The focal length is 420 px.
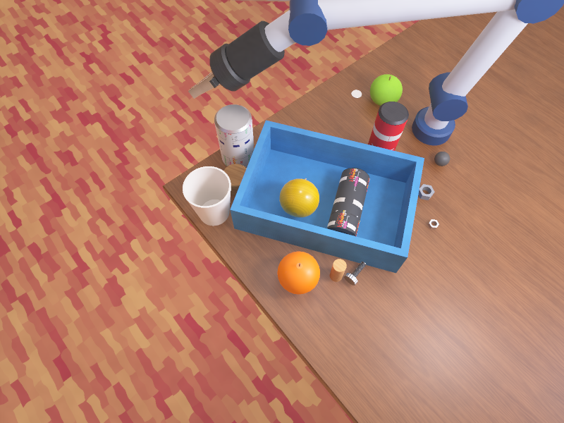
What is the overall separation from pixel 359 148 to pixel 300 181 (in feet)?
0.42

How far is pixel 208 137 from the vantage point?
195.1cm

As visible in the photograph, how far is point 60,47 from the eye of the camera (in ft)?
7.27

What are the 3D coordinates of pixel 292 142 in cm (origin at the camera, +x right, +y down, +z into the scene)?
(2.0, -13.3, 81.8)

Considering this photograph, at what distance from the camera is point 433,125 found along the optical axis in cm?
83.8

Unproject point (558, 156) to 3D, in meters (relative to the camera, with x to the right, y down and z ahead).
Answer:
(0.560, -0.112, 0.859)

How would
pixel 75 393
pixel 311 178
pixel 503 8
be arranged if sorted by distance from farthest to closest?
1. pixel 75 393
2. pixel 311 178
3. pixel 503 8

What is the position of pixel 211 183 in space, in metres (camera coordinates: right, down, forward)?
(-0.128, -0.050, 0.764)

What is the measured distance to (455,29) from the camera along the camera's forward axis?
1.03 m

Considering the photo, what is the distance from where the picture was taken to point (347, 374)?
66.5 cm

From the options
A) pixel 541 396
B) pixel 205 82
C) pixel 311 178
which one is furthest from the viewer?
pixel 311 178

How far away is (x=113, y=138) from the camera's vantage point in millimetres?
1945

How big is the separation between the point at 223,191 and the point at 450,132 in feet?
1.52

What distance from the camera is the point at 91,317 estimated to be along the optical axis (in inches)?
61.68

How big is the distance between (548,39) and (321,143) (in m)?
0.67

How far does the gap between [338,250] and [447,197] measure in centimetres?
25.4

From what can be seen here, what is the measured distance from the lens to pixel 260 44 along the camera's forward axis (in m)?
0.69

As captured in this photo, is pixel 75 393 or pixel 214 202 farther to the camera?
pixel 75 393

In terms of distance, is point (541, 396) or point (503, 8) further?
point (541, 396)

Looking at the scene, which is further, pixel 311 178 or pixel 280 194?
pixel 311 178

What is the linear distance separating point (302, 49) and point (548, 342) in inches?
74.40

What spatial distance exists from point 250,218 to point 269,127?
0.19 m

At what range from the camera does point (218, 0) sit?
239.6 cm
